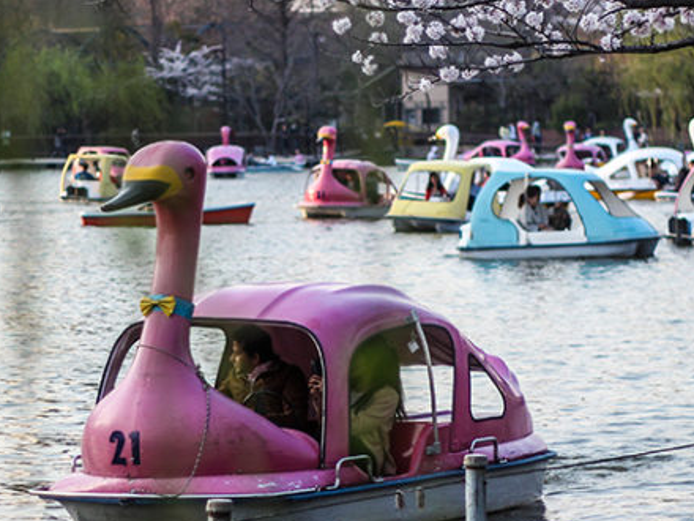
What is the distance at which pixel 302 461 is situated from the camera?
13758mm

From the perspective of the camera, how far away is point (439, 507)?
14757 millimetres

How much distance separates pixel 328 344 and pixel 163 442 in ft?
4.55

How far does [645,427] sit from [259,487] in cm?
802

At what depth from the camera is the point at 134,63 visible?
235 cm

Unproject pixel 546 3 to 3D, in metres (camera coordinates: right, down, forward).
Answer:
(1.18, -1.52, 12.37)

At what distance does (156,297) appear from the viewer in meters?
13.4

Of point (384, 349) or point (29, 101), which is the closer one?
point (29, 101)

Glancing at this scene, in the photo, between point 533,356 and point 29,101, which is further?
point 533,356

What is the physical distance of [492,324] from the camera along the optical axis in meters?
30.8

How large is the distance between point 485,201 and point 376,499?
29.3m

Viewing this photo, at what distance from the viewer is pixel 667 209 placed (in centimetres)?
6169

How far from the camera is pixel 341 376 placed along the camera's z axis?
45.4 feet

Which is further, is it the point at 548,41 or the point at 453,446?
the point at 453,446

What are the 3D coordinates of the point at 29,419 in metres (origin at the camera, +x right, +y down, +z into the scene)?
(-3.29, 1.64, 21.37)

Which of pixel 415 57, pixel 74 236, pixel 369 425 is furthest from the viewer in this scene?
pixel 369 425

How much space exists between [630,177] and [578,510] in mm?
51556

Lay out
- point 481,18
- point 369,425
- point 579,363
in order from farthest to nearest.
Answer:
1. point 579,363
2. point 369,425
3. point 481,18

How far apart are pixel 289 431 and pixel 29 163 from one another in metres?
11.8

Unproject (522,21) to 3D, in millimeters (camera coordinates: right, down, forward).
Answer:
(962, -1304, 11392)

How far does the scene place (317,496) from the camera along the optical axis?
13.6 metres

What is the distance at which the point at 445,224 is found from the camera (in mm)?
50808

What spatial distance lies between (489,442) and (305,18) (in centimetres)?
1112
